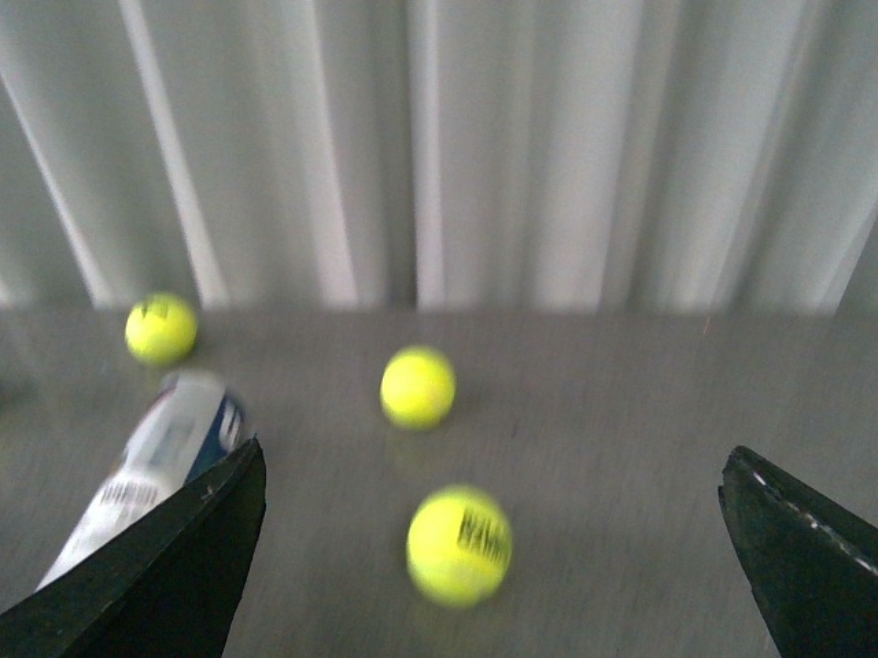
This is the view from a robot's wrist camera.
What lateral offset do the fingertips have to make up to be aligned with the can? Give it in millimetres.
Answer: Left: 197 millimetres
So how far away from us is the can in this picture? Give it in millimetres.
Answer: 409 millimetres
